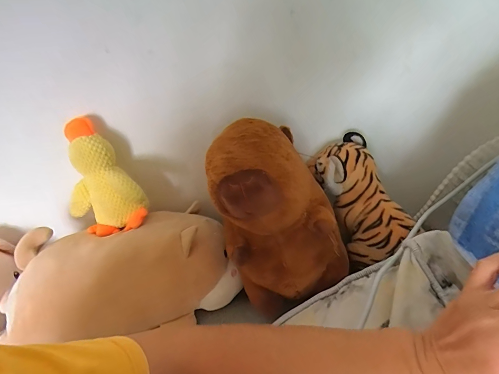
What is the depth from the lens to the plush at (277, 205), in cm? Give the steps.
Edges: (229, 125), (312, 295)
Actual size across the line of sight: about 29.4 cm
Size in the image = sqrt((312 - 229)^2 + (295 - 125)^2) = 189 px
Focal length: about 300 px
Distance from the camera = focal length * actual size / size in the image = 300 * 29.4 / 189 = 46.7 cm
